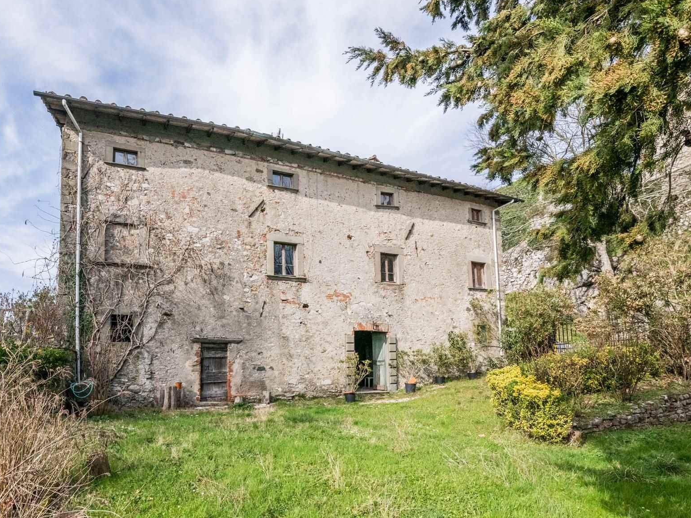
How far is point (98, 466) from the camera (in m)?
4.77
